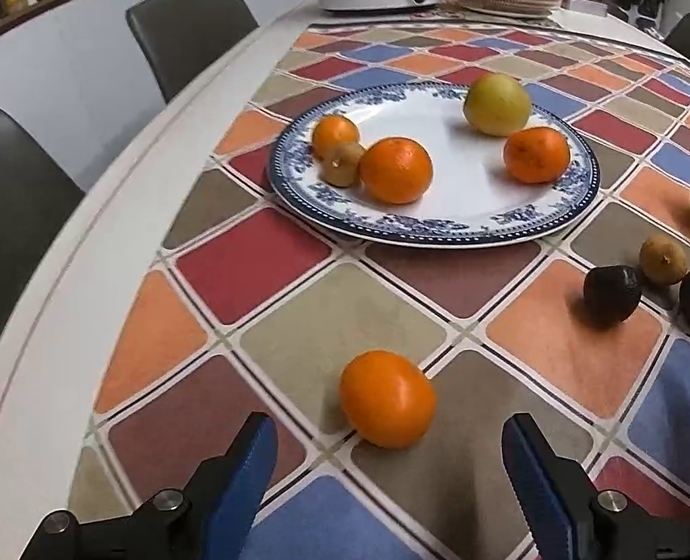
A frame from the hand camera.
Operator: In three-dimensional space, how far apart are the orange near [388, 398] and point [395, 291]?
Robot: 7.3 cm
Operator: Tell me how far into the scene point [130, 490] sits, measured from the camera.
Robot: 13.7 cm
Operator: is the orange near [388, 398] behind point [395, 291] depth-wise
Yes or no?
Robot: no
